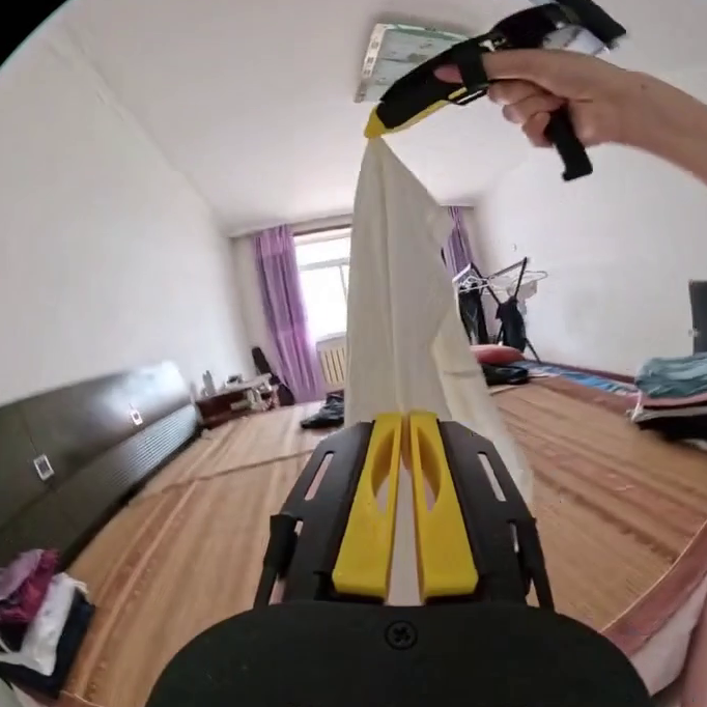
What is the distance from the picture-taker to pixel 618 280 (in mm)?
3440

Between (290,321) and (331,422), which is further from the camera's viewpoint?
(290,321)

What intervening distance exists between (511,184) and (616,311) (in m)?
3.877

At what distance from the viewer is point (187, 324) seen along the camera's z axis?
13.807ft

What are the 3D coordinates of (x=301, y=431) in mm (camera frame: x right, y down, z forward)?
(-440, 622, 2331)

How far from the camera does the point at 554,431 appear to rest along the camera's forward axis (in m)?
1.205

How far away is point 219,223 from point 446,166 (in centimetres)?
520.3

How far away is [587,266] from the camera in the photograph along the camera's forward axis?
4.084m

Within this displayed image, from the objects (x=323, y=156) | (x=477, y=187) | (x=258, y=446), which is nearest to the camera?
(x=258, y=446)

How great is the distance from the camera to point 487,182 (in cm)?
622.7

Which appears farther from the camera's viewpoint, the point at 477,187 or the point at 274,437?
the point at 477,187

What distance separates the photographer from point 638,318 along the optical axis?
3.156 meters

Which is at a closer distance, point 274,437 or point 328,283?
point 274,437

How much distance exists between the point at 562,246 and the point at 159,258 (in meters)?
6.757

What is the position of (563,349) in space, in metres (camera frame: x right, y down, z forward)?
(4.259, -0.252, 5.038)

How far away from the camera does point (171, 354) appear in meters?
3.547

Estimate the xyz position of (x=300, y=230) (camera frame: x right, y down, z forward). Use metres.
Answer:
(-1.423, -3.189, 7.367)

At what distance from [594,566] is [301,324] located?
730.2 centimetres

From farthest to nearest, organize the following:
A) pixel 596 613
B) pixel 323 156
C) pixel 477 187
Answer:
pixel 477 187 → pixel 323 156 → pixel 596 613

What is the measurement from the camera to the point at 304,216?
23.052 feet

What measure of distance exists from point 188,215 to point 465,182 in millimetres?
6043

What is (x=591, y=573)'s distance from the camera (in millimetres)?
435

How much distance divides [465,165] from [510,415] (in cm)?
620.5
